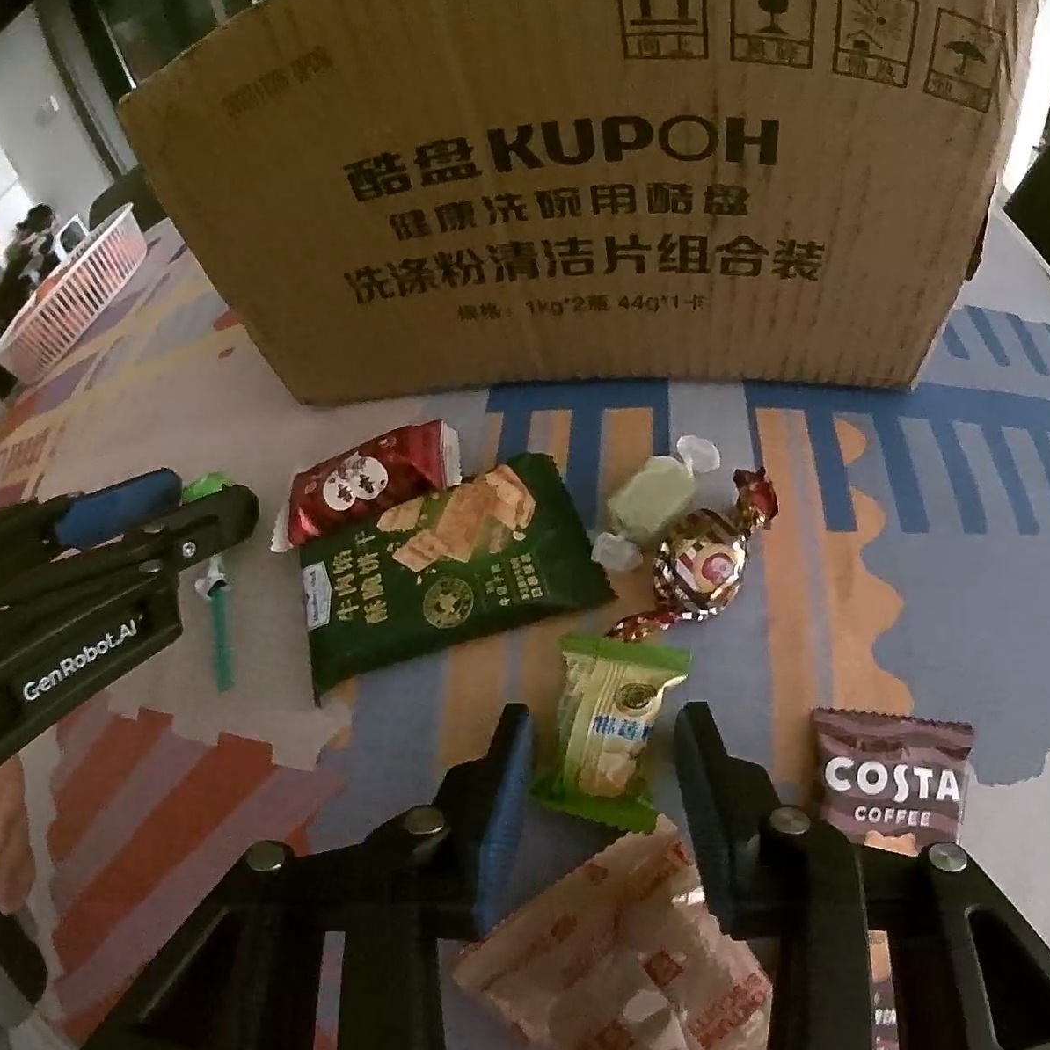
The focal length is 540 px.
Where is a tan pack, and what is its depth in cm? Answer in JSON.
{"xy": [624, 961], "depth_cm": 8.3}
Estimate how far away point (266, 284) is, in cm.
12.5
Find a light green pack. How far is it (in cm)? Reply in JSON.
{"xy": [611, 732], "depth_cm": 11.4}
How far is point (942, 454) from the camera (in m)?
0.151
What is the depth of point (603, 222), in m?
0.113
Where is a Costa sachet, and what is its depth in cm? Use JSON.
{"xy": [893, 776], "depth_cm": 10.8}
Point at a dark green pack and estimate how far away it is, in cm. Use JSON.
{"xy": [444, 574], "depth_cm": 13.9}
